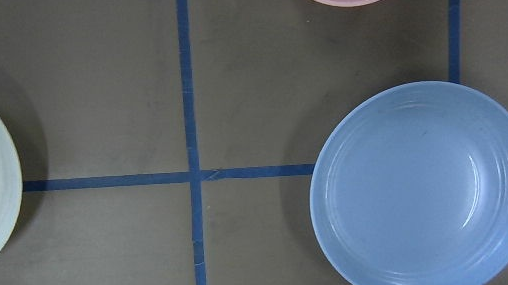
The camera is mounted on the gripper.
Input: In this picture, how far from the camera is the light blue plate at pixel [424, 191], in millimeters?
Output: 428 millimeters
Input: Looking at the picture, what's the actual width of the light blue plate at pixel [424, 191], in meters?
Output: 0.200 meters
